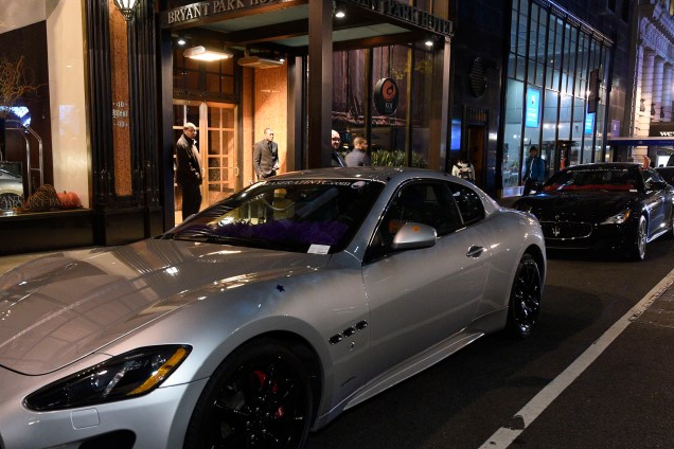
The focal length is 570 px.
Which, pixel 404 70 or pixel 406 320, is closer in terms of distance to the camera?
pixel 406 320

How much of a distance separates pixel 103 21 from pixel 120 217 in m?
3.07

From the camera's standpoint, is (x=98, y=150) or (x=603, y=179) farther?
(x=603, y=179)

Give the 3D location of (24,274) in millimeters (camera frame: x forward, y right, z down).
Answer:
(3274, -1856, 300)

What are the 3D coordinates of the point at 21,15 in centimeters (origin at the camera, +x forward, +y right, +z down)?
(900, -513, -341)

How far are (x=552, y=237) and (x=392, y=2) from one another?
14.2 ft

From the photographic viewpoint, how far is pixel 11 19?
8.90m

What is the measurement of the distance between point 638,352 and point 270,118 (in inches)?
367

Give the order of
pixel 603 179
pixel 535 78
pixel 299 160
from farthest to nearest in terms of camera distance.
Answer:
1. pixel 535 78
2. pixel 299 160
3. pixel 603 179

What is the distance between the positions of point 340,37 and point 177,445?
964 cm

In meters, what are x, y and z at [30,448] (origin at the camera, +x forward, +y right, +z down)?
(2.00, -1.12, 0.82)

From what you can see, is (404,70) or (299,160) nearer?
(299,160)

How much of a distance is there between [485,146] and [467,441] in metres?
17.3

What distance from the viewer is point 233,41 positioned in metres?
10.5

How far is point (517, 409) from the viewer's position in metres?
3.77

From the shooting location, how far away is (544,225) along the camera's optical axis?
9102 mm

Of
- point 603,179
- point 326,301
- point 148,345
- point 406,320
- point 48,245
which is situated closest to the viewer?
point 148,345

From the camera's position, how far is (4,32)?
8.82m

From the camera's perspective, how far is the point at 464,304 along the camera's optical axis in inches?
164

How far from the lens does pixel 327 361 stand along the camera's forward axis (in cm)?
290

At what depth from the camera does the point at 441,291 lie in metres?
3.85

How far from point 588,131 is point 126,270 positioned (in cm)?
3291

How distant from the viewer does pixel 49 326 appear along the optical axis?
2441 millimetres
